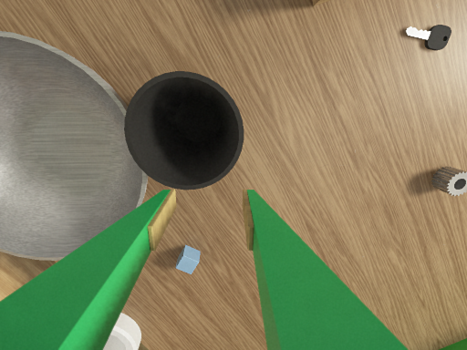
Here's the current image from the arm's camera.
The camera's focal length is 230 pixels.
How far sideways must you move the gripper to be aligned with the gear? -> 23.6 centimetres right
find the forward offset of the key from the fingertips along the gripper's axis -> 12.3 centimetres
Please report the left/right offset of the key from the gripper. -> 19.2 centimetres right
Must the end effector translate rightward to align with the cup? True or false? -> false
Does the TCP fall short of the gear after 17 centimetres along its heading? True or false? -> false
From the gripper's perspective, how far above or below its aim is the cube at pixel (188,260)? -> 11.9 centimetres down
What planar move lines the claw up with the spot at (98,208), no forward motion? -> 12.0 centimetres left / 5.5 centimetres down
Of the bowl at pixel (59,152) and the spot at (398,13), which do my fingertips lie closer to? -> the bowl
